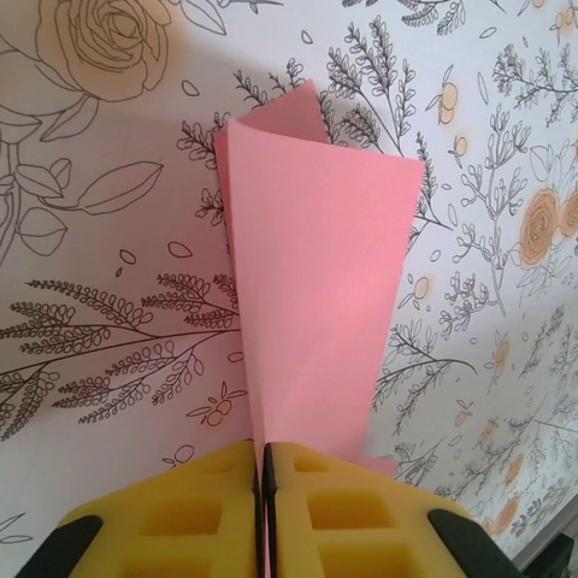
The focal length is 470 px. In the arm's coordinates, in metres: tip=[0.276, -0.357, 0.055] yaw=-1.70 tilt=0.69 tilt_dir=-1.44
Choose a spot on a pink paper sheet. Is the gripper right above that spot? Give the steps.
Pink paper sheet: at (318, 277)
Going straight down, the gripper lands at: (171, 389)
Gap right in the image ≈ 0.044 m
Gap up in the image ≈ 0.025 m
Image right, in the arm's axes = (cos(yaw), sin(yaw)) = (cos(-1.70), sin(-1.70)) = (-0.129, -0.992)
Image up, in the arm's axes = (-sin(yaw), cos(yaw)) = (0.992, -0.129)
Move = gap right × image right + gap up × image up = 0.044 × (-0.129, -0.992) + 0.025 × (0.992, -0.129) = (0.019, -0.047) m
Goal = tip + move = (0.276, -0.357) + (0.019, -0.047) = (0.295, -0.404) m
Distance to move = √(0.019² + (-0.047)²) = 0.051 m
Lined up (within 0.02 m)? 0.051 ≥ 0.02, so no
